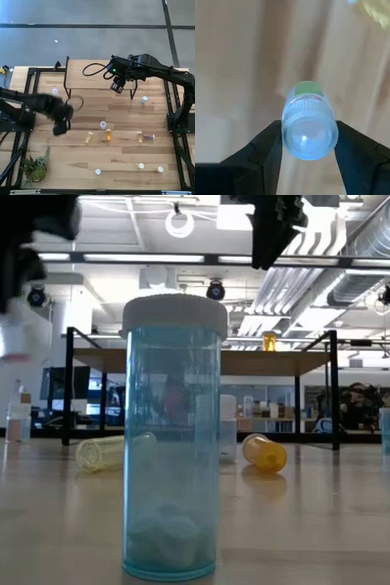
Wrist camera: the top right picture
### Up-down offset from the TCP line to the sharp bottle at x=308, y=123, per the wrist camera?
up: 14 mm

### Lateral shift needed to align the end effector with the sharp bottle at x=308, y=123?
left: 3 mm

